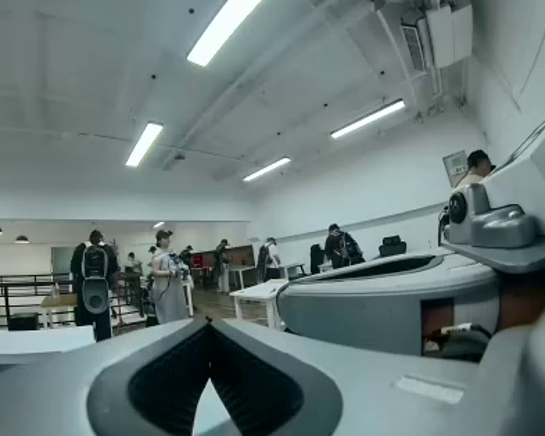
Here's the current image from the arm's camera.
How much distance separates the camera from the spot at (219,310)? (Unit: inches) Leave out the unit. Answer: 160.5
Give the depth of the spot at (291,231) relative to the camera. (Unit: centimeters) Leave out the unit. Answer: 548.3
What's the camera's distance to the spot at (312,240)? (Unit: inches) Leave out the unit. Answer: 205.7
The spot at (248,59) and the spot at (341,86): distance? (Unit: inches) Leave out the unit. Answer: 59.9
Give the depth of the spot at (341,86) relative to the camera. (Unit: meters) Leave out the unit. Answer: 2.989
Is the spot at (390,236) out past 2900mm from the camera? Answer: Yes.
